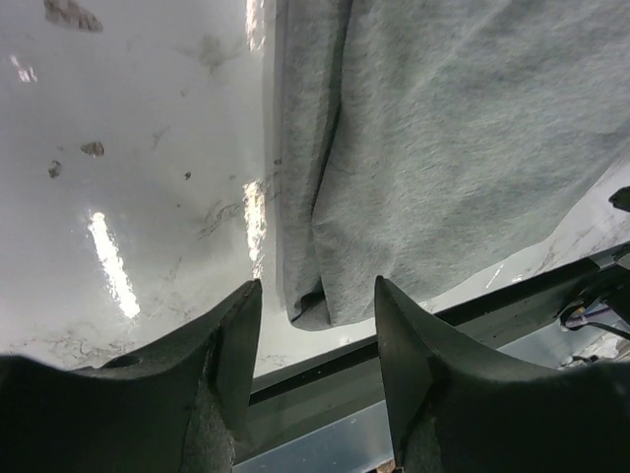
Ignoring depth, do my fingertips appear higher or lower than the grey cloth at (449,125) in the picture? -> lower
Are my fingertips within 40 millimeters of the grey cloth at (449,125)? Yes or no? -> no
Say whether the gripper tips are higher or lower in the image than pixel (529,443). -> higher
